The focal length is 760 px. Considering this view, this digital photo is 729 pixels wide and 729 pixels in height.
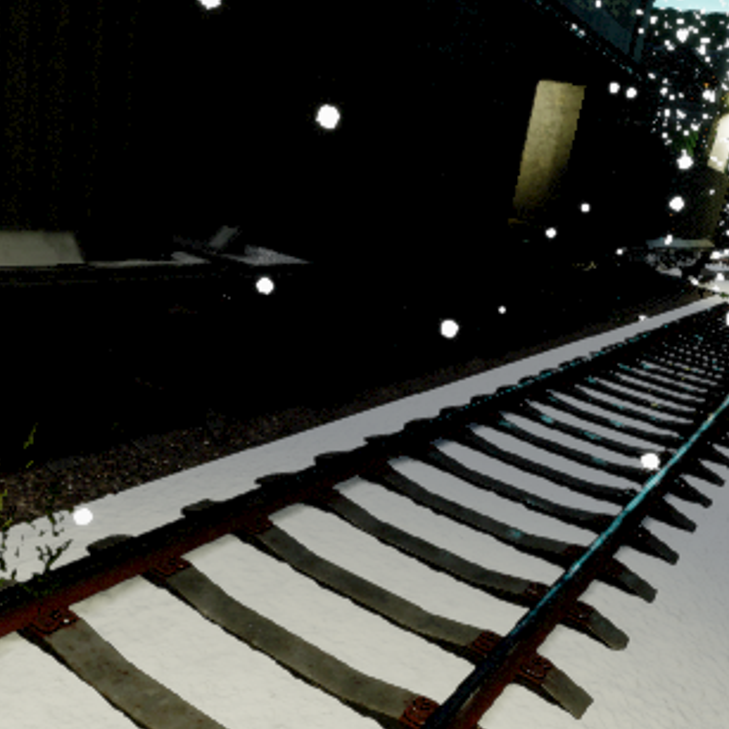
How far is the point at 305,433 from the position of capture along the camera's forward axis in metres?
7.70

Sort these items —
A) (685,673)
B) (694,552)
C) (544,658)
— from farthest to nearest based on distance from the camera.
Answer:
1. (694,552)
2. (685,673)
3. (544,658)

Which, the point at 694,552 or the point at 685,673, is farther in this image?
the point at 694,552

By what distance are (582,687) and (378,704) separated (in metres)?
1.26

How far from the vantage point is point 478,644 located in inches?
169

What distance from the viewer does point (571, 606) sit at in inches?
189

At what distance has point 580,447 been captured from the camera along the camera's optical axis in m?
8.25

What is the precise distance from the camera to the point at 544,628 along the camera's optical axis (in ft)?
14.9

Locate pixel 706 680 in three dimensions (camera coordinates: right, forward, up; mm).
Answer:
(2149, 4538, -1972)

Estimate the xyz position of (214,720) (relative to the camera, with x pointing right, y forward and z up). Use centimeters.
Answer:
(-68, 361, -168)

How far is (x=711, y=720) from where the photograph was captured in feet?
13.9

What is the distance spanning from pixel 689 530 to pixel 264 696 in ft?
14.0

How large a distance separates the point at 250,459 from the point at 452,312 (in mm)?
8387

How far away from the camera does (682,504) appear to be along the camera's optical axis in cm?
707

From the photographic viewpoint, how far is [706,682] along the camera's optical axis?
14.9 ft

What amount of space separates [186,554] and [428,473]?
2589 mm

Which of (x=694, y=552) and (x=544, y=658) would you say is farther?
(x=694, y=552)

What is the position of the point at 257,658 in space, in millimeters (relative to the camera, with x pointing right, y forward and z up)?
(-549, 4120, -1587)

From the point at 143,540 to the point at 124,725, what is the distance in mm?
1198

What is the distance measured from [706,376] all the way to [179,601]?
1078 centimetres

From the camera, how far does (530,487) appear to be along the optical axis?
6.94 m

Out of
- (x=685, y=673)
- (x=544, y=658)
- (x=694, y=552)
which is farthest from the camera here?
(x=694, y=552)
